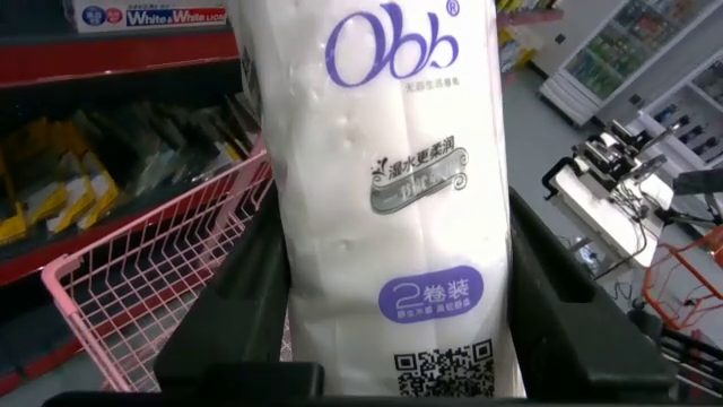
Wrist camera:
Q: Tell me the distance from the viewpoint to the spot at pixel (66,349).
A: ~95.9cm.
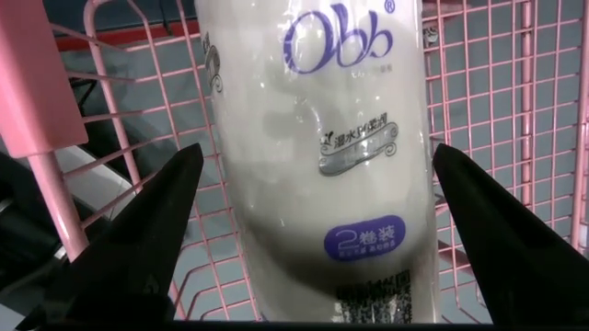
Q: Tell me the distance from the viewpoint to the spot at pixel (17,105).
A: ~10.7cm.
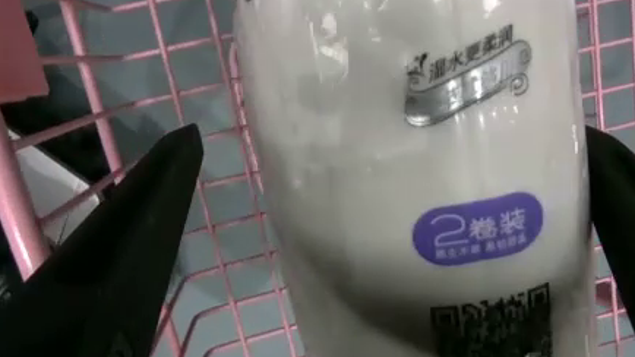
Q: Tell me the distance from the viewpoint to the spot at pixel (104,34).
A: ~78.0cm.
